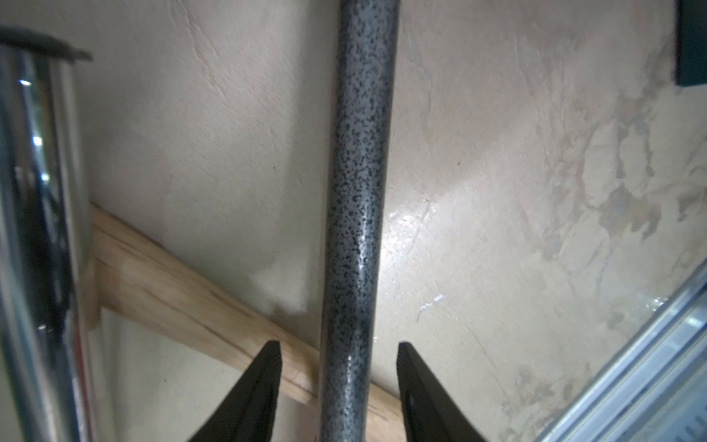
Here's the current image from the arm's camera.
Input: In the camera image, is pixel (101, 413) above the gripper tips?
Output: No.
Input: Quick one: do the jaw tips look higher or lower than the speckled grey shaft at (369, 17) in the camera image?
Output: Lower.
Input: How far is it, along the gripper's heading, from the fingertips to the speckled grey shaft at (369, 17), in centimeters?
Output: 4.6 cm forward.
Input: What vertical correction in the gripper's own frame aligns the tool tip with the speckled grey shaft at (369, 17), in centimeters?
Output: 10.7 cm up.
